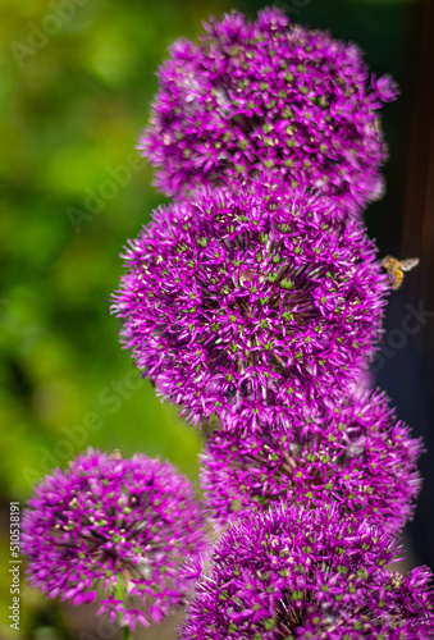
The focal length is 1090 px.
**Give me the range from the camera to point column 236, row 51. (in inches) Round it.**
It's 16 in away.

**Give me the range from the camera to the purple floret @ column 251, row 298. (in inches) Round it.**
It's 14 in away.

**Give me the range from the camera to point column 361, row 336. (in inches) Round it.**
It's 15 in away.

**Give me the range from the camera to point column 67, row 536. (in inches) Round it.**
It's 15 in away.

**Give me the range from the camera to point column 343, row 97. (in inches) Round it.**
It's 16 in away.

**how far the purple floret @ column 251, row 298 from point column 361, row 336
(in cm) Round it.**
Estimated: 4 cm.

